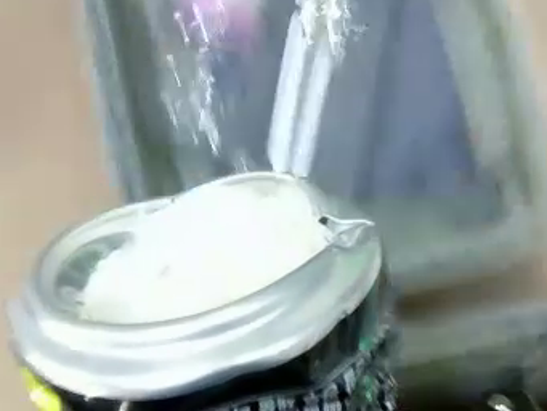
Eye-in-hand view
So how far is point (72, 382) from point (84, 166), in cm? 36 cm
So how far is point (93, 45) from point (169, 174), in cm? 9 cm
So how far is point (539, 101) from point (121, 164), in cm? 26 cm
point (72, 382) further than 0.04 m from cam Yes
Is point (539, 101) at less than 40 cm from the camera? Yes
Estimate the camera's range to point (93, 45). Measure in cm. 32 cm
